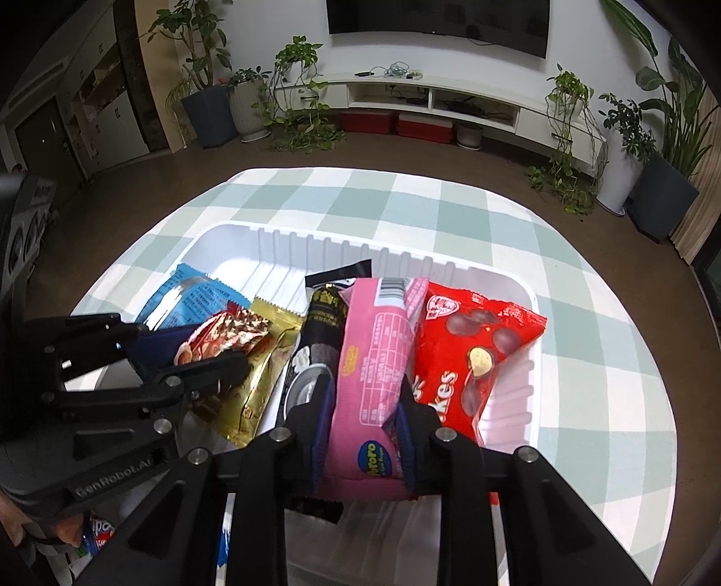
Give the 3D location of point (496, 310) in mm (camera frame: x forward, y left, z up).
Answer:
(135, -72, 1)

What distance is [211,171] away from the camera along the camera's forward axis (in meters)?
1.45

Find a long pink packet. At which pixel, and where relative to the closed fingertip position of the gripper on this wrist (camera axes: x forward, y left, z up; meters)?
(374,356), offset (-0.026, -0.004, 0.020)

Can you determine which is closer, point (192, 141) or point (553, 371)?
point (553, 371)

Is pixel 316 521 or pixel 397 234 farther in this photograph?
pixel 397 234

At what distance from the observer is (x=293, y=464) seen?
68mm

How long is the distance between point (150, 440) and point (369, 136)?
6.160ft

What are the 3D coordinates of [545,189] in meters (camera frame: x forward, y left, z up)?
(1.154, -1.014, 0.678)

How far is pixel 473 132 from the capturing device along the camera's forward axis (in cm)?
129.9

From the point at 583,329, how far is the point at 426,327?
5.96 inches

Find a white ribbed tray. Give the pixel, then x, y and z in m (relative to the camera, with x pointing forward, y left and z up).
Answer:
(280,253), at (0.211, 0.065, 0.048)

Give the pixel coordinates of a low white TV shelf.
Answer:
(433, 95)

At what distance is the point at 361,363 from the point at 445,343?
42mm

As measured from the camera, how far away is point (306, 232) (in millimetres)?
198

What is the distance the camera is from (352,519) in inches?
4.46

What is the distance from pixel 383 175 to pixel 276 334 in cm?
23.3

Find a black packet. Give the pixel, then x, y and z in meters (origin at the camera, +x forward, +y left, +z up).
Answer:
[320, 329], at (0.138, 0.020, -0.008)

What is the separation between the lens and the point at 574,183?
1.05 meters

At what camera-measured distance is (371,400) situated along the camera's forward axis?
9.4 cm

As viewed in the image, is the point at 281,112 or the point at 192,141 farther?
the point at 192,141

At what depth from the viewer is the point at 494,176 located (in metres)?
1.21

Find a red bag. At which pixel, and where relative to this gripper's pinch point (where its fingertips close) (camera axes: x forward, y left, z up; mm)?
[478,347], offset (-13, -52, 21)
